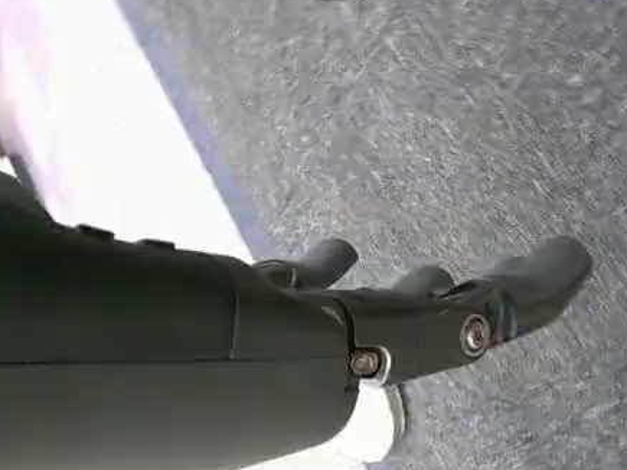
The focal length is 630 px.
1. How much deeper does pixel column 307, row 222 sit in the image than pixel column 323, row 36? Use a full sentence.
Pixel column 307, row 222 sits deeper in the scene than pixel column 323, row 36, by 0.23 meters.
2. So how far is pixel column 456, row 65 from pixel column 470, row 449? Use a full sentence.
In the real scene, pixel column 456, row 65 and pixel column 470, row 449 are separated by 0.61 meters, point to point.
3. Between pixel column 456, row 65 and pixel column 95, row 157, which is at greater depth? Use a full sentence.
Measured from the camera, the farther of pixel column 456, row 65 and pixel column 95, row 157 is pixel column 95, row 157.
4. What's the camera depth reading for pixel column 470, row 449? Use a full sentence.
The estimated depth of pixel column 470, row 449 from the camera is 1.00 meters.
